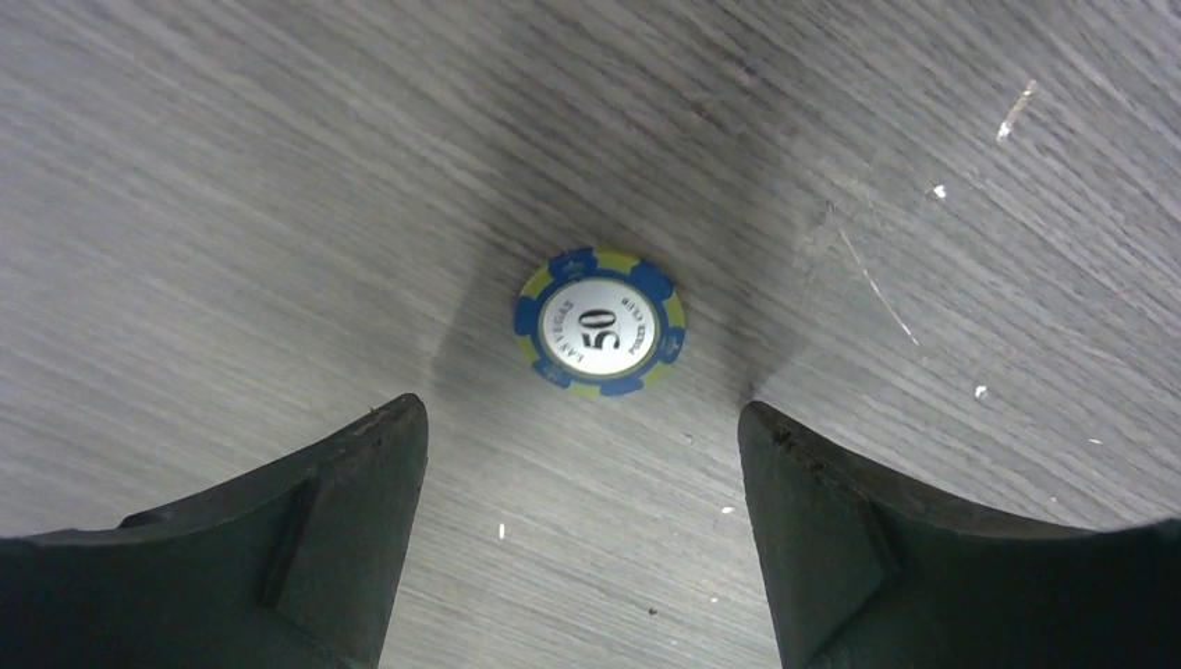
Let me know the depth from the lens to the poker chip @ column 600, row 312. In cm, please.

13.9 centimetres from the camera.

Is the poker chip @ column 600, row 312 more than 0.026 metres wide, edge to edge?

yep

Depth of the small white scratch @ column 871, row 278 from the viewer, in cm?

13.1 centimetres.

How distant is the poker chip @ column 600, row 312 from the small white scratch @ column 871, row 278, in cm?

I get 6.0 centimetres.

